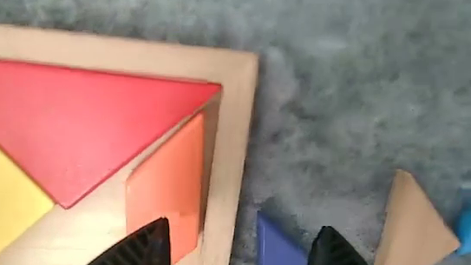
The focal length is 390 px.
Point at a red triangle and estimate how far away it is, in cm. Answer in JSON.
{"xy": [70, 126], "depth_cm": 12.9}
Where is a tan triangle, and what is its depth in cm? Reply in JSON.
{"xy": [415, 240], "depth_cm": 13.9}
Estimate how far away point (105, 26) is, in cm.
12.8
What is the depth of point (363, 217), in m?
0.144
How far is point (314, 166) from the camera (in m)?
0.139
